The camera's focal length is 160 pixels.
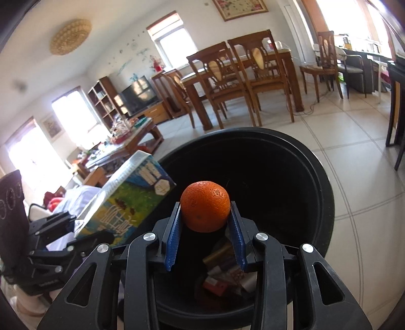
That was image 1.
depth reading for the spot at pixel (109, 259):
6.0 centimeters
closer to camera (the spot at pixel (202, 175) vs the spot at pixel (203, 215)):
the spot at pixel (203, 215)
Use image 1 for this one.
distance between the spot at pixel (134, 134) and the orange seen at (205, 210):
218.0 centimeters
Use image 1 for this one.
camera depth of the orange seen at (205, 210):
10.5 centimeters
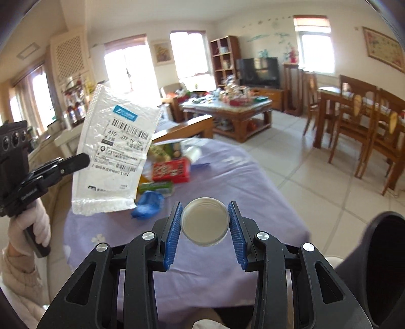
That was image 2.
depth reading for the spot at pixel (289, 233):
21.7 centimeters
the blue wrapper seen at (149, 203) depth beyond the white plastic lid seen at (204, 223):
19.7 centimeters
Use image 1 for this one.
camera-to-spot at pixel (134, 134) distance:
199.6 centimeters
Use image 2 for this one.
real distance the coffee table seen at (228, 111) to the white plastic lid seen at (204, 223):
196.6 centimeters
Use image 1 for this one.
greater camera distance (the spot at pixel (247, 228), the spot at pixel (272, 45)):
the spot at pixel (272, 45)
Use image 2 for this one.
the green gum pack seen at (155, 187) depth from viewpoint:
34.2 centimeters
